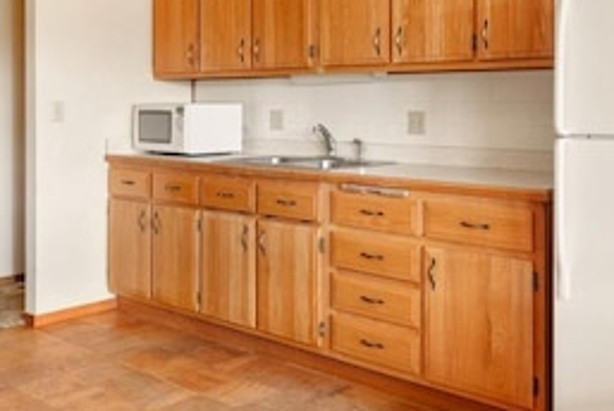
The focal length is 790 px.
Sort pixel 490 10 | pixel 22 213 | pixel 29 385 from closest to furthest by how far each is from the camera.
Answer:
pixel 490 10 < pixel 29 385 < pixel 22 213

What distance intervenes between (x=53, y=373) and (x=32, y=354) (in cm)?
35

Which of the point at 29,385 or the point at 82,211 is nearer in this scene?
the point at 29,385

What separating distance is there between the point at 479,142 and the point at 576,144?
1181mm

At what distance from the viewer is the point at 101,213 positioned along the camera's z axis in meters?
4.84

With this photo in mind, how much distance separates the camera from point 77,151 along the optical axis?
4.70 meters

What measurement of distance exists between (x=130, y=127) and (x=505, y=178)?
2.56 m

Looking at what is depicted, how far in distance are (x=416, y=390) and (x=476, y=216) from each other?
83 cm

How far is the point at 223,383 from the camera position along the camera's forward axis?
141 inches

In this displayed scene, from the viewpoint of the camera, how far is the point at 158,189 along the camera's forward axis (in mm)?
4445

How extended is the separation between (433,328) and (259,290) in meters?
1.05

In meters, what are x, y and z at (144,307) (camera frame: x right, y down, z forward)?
(-0.90, 0.57, 4.71)

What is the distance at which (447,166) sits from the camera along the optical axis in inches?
143

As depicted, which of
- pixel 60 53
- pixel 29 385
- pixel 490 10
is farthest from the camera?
pixel 60 53

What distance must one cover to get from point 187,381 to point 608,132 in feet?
7.18

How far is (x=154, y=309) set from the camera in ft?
15.3

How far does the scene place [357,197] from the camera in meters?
3.34

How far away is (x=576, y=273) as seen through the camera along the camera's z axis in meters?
2.40

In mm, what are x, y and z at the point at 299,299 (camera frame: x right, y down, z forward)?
(-19, 423, 3641)

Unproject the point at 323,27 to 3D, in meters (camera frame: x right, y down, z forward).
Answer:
(0.09, -0.86, 3.79)

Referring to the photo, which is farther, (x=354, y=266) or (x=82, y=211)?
(x=82, y=211)

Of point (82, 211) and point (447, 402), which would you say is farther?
point (82, 211)

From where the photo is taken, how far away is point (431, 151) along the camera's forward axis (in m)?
3.77
